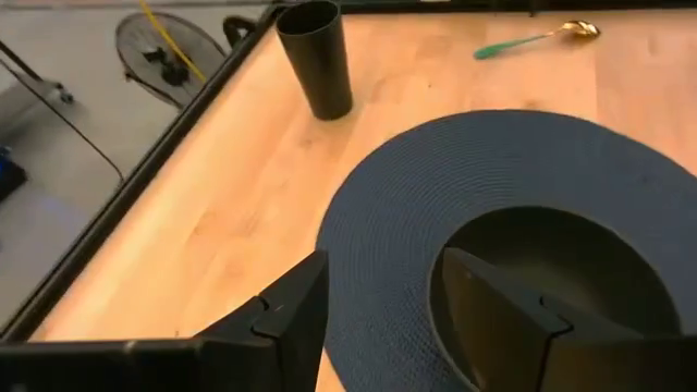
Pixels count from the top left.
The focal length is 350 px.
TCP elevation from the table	0.220 m
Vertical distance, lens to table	0.320 m
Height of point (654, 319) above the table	0.064 m
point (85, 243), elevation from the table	0.016 m
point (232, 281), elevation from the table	0.000 m
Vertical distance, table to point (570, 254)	0.048 m
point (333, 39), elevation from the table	0.111 m
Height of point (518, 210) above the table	0.077 m
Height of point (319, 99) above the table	0.036 m
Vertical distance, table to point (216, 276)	0.000 m
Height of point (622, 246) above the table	0.076 m
